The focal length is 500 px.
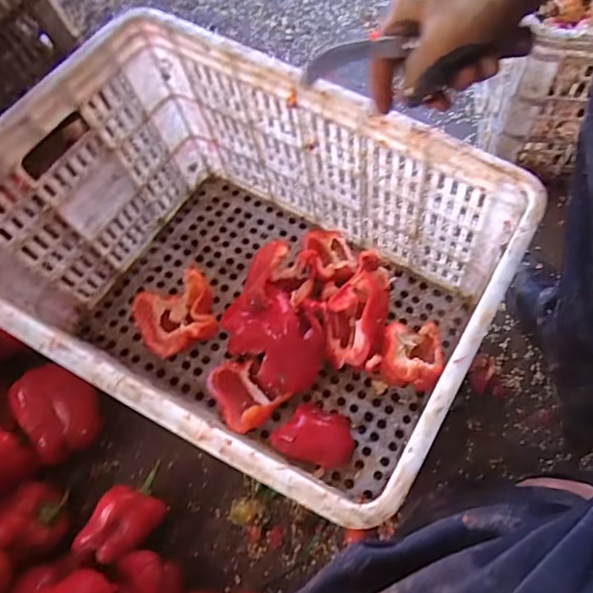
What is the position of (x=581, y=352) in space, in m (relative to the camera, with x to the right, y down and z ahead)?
(0.326, 0.063, 0.519)

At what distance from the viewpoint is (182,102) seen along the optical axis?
26.88 inches

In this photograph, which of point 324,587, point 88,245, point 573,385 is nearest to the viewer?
point 324,587

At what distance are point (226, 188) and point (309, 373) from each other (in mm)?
315

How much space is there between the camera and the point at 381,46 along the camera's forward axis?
37.6 cm

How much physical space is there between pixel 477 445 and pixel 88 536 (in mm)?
450

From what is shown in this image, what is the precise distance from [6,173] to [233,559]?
1.578 feet

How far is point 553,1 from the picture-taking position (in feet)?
1.077

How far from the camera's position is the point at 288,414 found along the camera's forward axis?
652 millimetres

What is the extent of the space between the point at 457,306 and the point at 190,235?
38.9 centimetres

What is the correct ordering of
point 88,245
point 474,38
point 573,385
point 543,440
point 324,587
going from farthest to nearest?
point 88,245 → point 543,440 → point 573,385 → point 474,38 → point 324,587

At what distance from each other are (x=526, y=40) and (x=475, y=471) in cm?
49.3

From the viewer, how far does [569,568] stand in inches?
9.77

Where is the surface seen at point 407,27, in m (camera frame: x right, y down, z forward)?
(0.085, -0.199, 0.359)

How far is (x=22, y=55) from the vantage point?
0.776m

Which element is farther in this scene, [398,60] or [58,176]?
[58,176]

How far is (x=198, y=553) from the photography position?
0.624m

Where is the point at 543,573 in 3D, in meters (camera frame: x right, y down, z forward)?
(0.132, 0.147, 0.246)

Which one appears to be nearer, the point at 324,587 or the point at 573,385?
the point at 324,587

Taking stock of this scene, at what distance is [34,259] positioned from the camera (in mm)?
648

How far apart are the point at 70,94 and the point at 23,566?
20.10 inches

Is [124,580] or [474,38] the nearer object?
[474,38]

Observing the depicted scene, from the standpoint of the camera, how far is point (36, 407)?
65.9 cm
